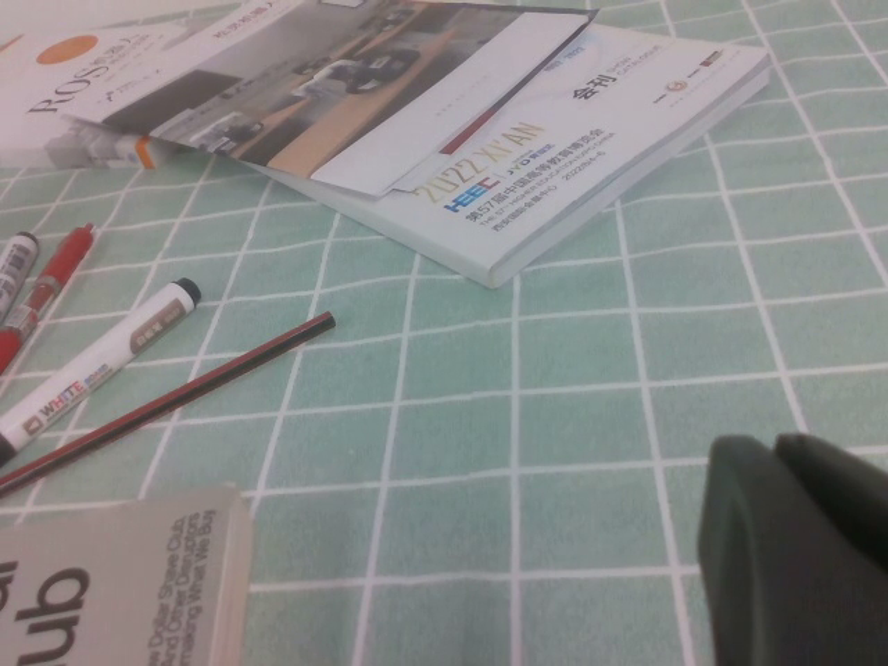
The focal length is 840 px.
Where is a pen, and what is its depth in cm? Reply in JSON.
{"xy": [47, 403], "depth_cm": 37.2}
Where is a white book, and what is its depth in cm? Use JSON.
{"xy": [625, 97], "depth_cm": 46.2}
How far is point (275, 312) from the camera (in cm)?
39.6
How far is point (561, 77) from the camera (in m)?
0.496
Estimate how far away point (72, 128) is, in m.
0.577
